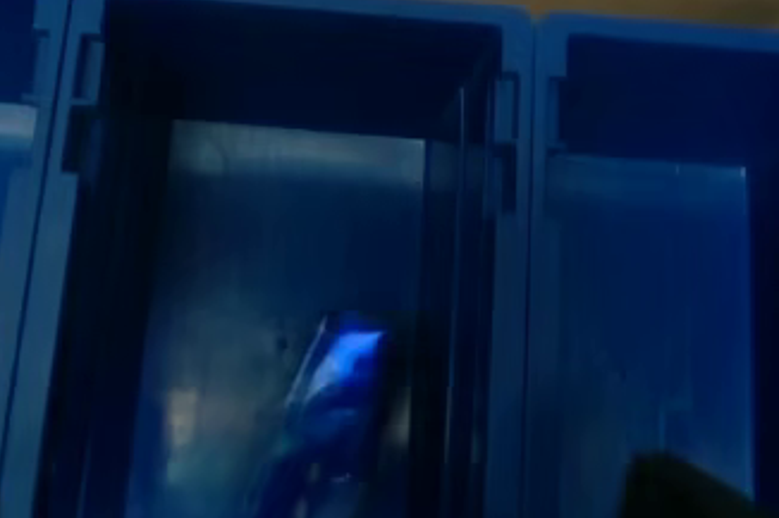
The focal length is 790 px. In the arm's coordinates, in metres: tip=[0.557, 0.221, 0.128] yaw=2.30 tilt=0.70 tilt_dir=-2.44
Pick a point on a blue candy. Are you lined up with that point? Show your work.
Blue candy: at (316, 433)
Spot straight below the gripper: (309, 411)
Offset right in the image ≈ 0.002 m
Offset up in the image ≈ -0.006 m
Image right, in the arm's axes = (cos(yaw), sin(yaw)) = (cos(2.30), sin(2.30)) = (-0.666, 0.746)
Image up, in the arm's axes = (-sin(yaw), cos(yaw)) = (-0.746, -0.666)
Move = offset right * image right + offset up * image up = 0.002 * (-0.666, 0.746) + (-0.006) * (-0.746, -0.666) = (0.003, 0.005) m
Target = tip + move = (0.557, 0.221) + (0.003, 0.005) = (0.560, 0.226) m
Length of the move = sqrt(0.003^2 + 0.005^2) = 0.006 m
Lined up (within 0.02 m)? 0.006 < 0.02, so yes
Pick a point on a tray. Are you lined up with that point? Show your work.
Tray: at (70, 41)
Spot straight below the gripper: (309, 411)
Offset right in the image ≈ -0.053 m
Offset up in the image ≈ 0.077 m
Image right, in the arm's axes = (cos(yaw), sin(yaw)) = (cos(2.30), sin(2.30)) = (-0.666, 0.746)
Image up, in the arm's axes = (-sin(yaw), cos(yaw)) = (-0.746, -0.666)
Move = offset right * image right + offset up * image up = -0.053 * (-0.666, 0.746) + 0.077 * (-0.746, -0.666) = (-0.022, -0.091) m
Target = tip + move = (0.557, 0.221) + (-0.022, -0.091) = (0.535, 0.130) m
Length of the move = sqrt((-0.022)^2 + (-0.091)^2) = 0.094 m
Lined up (within 0.02 m)? 0.094 >= 0.02, so no
